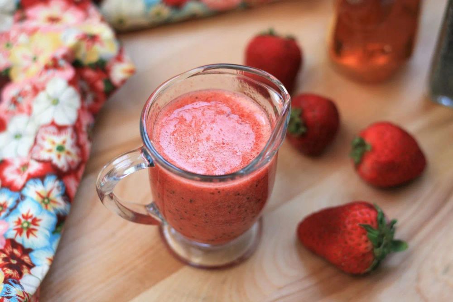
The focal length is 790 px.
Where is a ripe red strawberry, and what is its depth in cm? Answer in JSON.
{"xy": [350, 236], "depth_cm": 40.1}
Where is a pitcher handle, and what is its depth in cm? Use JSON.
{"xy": [115, 177], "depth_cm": 37.5}
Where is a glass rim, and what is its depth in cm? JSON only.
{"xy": [199, 71], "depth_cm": 39.6}
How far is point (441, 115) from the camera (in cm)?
48.9
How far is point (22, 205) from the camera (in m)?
0.411
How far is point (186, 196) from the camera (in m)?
0.370
